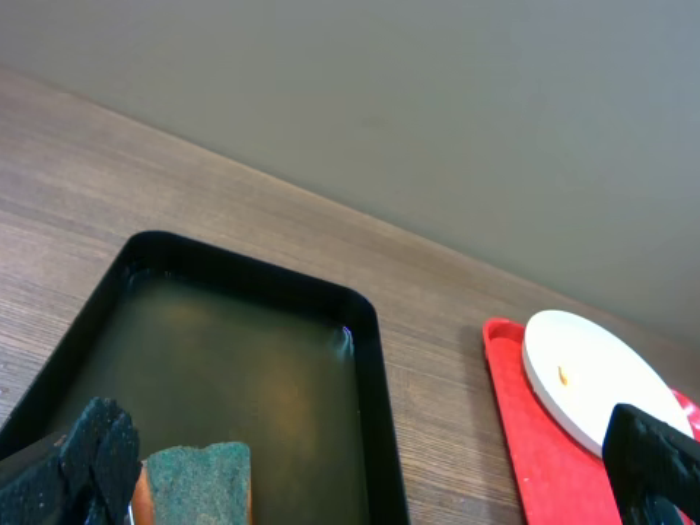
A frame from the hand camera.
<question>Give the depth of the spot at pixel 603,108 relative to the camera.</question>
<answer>54.8 centimeters, roughly.</answer>
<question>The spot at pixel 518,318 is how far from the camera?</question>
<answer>54.9 centimeters, roughly.</answer>
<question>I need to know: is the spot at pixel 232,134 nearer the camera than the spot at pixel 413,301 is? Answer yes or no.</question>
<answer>no</answer>
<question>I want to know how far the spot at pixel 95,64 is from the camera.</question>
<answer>I'd estimate 54.4 centimeters.</answer>
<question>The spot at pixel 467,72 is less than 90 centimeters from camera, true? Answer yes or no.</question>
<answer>yes</answer>
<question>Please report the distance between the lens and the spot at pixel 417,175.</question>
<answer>It's roughly 59.7 centimeters from the lens.</answer>
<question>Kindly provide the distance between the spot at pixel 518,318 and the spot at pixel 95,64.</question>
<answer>Around 56.6 centimeters, point to point.</answer>
